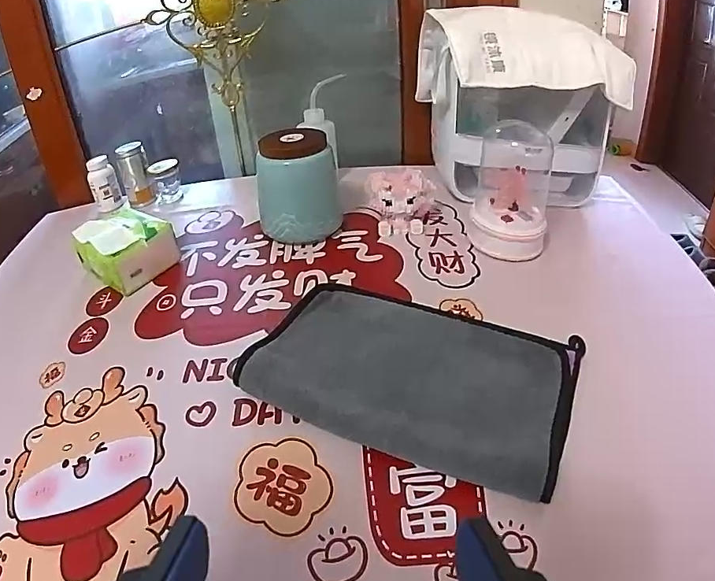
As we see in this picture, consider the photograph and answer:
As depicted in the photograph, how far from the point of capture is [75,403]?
0.440 m

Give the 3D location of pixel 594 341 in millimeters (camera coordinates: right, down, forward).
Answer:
(261, 45, 485)

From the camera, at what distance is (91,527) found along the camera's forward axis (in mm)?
328

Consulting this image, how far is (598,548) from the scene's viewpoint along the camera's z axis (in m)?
0.303

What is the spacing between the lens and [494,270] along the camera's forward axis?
59.0 cm

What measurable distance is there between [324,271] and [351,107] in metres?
0.393

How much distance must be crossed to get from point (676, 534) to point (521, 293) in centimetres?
32.3

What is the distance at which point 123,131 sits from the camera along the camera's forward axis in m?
0.809

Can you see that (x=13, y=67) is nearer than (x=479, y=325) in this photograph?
No

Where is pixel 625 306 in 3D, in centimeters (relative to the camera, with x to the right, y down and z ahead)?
(33.2, 0.4, 53.4)

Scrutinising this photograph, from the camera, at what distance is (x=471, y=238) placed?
0.635m

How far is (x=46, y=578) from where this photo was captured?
0.286 metres

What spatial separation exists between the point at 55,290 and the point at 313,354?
43.6 cm

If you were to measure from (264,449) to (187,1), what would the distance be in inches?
28.49

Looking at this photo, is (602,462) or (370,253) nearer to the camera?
(602,462)

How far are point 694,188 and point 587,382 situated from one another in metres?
2.970

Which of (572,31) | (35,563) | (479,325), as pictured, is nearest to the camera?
(35,563)

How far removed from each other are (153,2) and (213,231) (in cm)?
43.8

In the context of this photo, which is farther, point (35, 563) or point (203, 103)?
point (203, 103)

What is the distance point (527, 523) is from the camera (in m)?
0.326

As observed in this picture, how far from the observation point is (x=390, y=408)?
40.9 cm

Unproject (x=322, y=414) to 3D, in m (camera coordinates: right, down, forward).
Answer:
(-0.030, 0.106, 0.401)

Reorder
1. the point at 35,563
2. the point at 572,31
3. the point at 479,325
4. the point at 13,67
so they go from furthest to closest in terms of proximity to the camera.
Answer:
the point at 13,67, the point at 572,31, the point at 479,325, the point at 35,563
